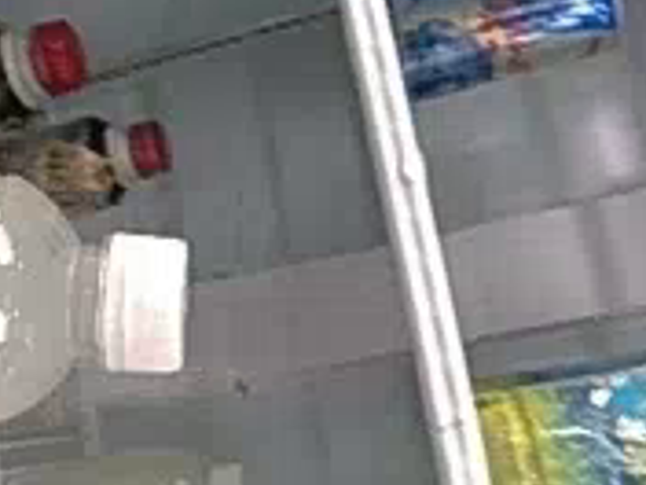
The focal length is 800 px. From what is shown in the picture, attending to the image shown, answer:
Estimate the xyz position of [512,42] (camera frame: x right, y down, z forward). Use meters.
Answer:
(0.104, -0.113, 0.476)

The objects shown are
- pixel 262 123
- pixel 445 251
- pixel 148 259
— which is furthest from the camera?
pixel 262 123

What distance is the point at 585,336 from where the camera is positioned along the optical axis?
1.977 ft

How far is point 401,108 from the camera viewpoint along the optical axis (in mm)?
298

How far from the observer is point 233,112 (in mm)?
689

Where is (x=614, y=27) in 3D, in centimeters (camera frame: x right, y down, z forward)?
(15.9, -11.9, 47.3)

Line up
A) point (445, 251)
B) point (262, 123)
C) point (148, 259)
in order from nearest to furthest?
point (148, 259), point (445, 251), point (262, 123)

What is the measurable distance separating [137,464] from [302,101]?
0.341 metres

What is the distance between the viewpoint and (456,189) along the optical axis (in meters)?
0.644

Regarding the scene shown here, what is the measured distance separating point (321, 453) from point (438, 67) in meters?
0.312

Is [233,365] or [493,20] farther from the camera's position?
[233,365]

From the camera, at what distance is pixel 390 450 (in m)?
0.620

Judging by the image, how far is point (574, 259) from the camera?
1.988 feet

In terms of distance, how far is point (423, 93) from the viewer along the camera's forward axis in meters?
0.493

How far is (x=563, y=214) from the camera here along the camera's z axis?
0.612m

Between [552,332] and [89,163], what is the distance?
0.351 m

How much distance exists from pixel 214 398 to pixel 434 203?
0.770 ft

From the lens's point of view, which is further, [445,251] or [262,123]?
[262,123]

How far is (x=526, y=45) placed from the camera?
47.6 centimetres

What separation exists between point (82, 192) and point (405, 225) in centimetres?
29.1

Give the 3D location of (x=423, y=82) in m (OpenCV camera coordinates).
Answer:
(0.057, -0.094, 0.486)

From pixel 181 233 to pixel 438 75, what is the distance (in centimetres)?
28.4
